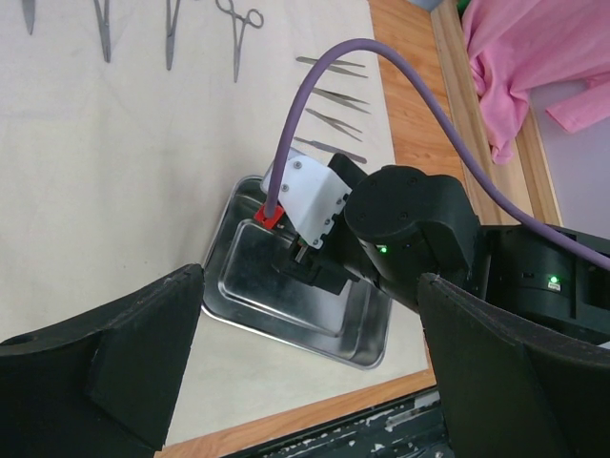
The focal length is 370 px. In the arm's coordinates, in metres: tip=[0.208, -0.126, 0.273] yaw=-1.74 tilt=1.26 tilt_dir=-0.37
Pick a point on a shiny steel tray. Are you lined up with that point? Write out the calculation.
Shiny steel tray: at (249, 295)
Spot straight below the gripper: (166, 321)
Offset right in the image ~ 0.083 m
Offset up in the image ~ 0.036 m
Image right, in the arm's axes = (cos(yaw), sin(yaw)) = (cos(-1.74), sin(-1.74)) = (-0.168, -0.986)
Image up, in the arm's axes = (-sin(yaw), cos(yaw)) = (0.986, -0.168)
Move = offset right * image right + offset up * image up = 0.083 * (-0.168, -0.986) + 0.036 * (0.986, -0.168) = (0.022, -0.088) m
New position = tip + move = (0.208, -0.126) + (0.022, -0.088) = (0.230, -0.214) m
Length of the move = sqrt(0.022**2 + (-0.088)**2) = 0.091 m
Lined up (within 0.02 m)? 0.091 >= 0.02, so no
